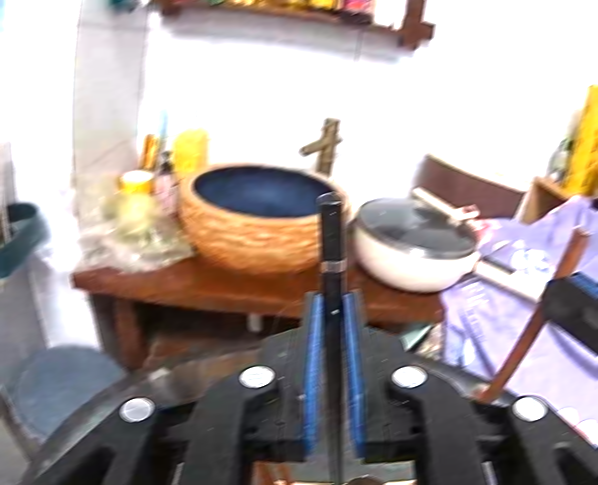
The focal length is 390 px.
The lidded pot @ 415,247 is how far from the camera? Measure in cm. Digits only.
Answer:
75.4
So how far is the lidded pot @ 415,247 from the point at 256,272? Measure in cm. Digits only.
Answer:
32.4
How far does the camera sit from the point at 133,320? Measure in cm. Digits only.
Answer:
79.9
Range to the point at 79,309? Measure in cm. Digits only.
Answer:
83.8
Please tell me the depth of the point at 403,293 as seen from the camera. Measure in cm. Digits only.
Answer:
82.6
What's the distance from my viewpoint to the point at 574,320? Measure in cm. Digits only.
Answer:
10.9
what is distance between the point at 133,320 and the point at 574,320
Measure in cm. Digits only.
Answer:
84.2
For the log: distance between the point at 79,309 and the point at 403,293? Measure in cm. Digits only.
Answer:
76.8
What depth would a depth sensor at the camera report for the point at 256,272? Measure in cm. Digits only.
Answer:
78.9
